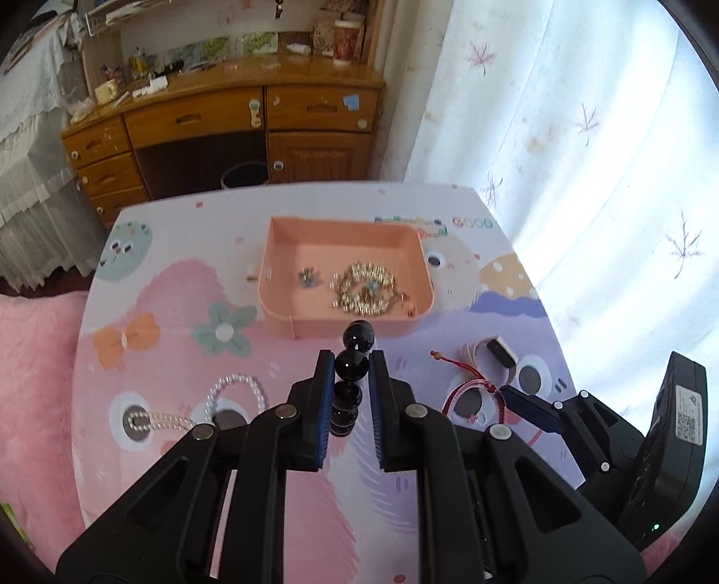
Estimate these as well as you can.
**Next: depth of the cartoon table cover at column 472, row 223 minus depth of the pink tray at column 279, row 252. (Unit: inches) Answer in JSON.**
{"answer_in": 3.6}

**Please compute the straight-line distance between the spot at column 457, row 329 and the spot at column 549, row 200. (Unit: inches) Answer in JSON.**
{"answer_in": 9.5}

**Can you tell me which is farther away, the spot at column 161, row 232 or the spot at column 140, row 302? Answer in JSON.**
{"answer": "spot at column 161, row 232"}

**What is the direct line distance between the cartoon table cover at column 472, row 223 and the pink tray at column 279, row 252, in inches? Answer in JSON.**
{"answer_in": 12.4}

